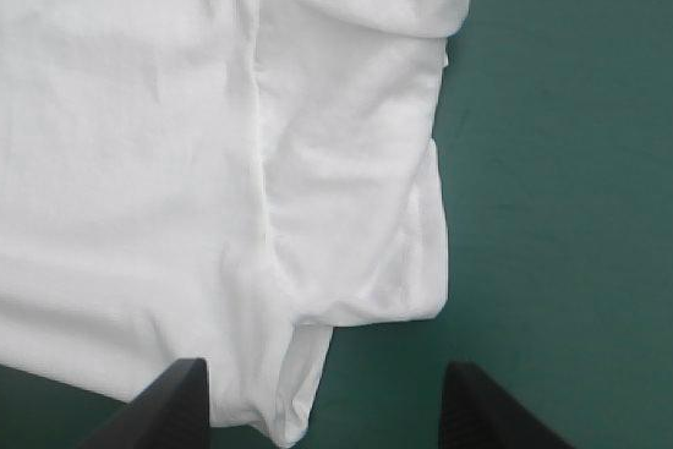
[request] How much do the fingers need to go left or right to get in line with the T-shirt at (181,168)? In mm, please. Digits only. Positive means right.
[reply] -69
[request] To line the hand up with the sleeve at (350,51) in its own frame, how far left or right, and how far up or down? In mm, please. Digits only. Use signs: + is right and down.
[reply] [13, -57]
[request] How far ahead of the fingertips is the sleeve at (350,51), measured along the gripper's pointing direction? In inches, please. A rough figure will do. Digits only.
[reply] 8
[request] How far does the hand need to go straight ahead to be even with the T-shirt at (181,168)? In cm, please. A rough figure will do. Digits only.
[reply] 19
